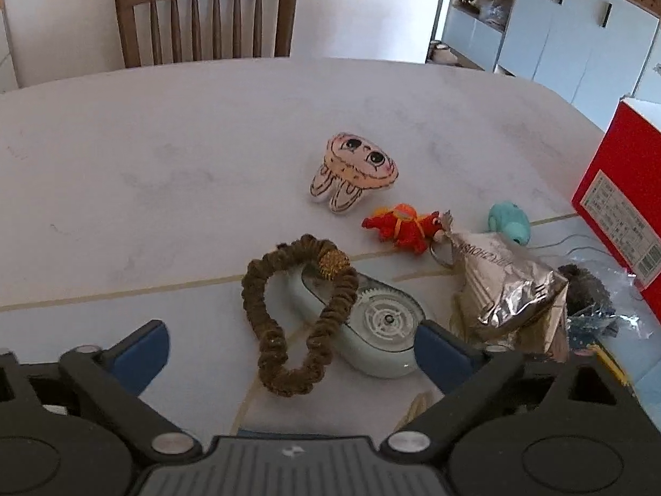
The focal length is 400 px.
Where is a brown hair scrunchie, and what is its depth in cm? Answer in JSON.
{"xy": [296, 317], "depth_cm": 20.0}
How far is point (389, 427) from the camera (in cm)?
16.1
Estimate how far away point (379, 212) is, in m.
0.248
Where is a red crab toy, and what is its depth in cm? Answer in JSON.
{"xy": [403, 224], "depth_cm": 23.4}
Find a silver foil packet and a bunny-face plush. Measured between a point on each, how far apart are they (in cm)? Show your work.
Silver foil packet: pixel (505, 289), depth ≈ 16.3 cm
Bunny-face plush: pixel (352, 170), depth ≈ 24.9 cm
Difference in the image plane ≈ 8.7 cm
Depth difference = 24.9 - 16.3 = 8.6 cm
Straight-line distance = √(difference in the image plane² + depth difference²) = √(8.7² + 8.6²) = 12.2 cm
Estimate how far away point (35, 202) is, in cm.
24.5
